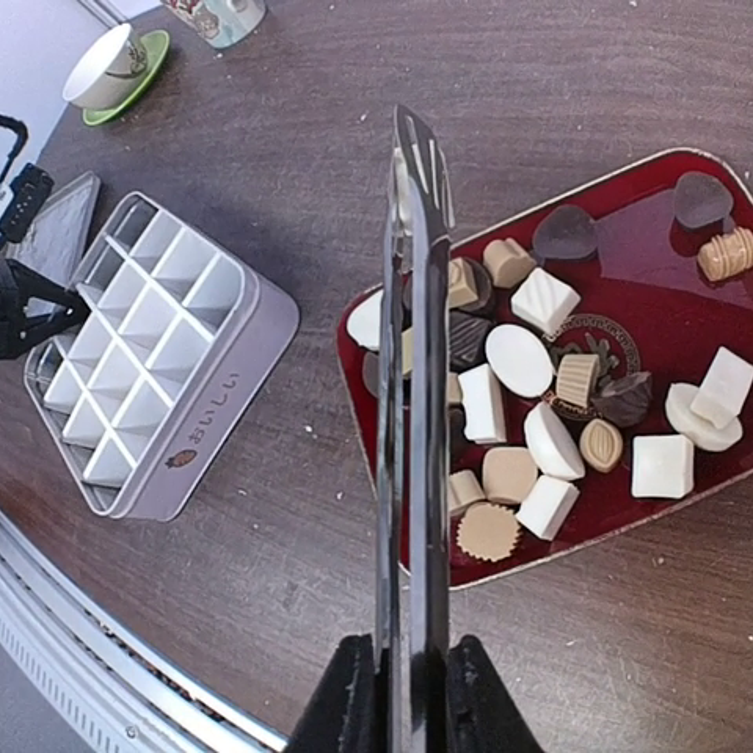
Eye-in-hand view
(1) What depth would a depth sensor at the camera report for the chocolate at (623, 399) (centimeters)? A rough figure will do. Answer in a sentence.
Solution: From where the picture was taken, the chocolate at (623, 399) is about 22 cm away.
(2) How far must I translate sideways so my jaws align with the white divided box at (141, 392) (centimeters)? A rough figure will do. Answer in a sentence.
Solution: The TCP must translate sideways to align with the white divided box at (141, 392), by 17 cm left.
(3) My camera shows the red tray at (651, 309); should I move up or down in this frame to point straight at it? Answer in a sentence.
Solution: To line up on the red tray at (651, 309), the camera view shows the gripper should go up.
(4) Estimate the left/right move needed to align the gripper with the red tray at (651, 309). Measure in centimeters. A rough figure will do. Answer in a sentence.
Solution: Centering the tool tip on the red tray at (651, 309) calls for a sideways translation of 12 cm right.
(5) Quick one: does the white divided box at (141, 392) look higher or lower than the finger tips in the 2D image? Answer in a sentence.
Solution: The white divided box at (141, 392) is higher in the 2D image.
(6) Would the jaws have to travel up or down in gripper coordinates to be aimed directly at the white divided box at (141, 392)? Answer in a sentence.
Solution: For pointing at the white divided box at (141, 392), the required vertical shift in the end effector's frame is down.
